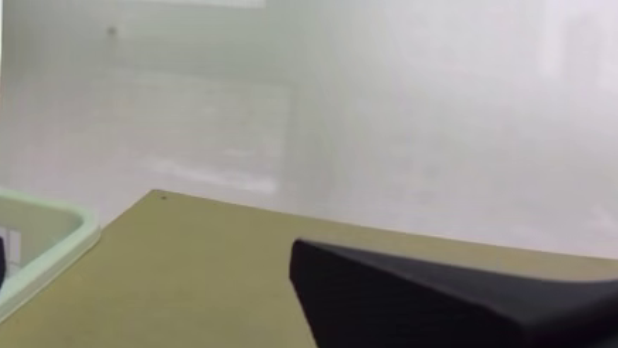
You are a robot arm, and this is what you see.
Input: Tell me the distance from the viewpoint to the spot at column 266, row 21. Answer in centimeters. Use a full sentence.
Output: From where the picture was taken, the spot at column 266, row 21 is about 64.3cm away.
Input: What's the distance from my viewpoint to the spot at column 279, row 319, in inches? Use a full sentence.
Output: From the lens, the spot at column 279, row 319 is about 12.5in away.
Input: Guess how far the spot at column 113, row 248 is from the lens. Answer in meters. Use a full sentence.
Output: The camera sees the spot at column 113, row 248 at a depth of 0.350m.
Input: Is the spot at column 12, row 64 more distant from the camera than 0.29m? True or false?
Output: True.
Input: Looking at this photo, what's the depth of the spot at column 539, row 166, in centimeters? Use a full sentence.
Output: The spot at column 539, row 166 appears at a camera distance of 67.6cm.
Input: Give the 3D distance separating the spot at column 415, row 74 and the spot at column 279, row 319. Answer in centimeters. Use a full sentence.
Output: As the crow flies, the spot at column 415, row 74 to the spot at column 279, row 319 is 43.7cm.
